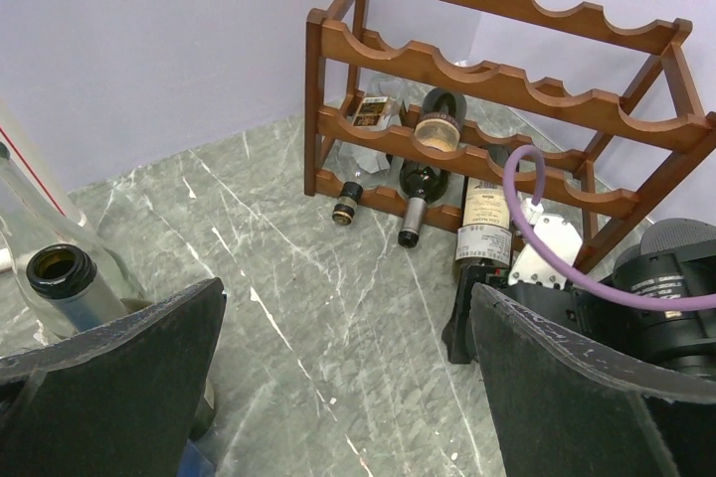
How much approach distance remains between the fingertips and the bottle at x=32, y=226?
About 4 inches.
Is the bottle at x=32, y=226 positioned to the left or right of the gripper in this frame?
Left.
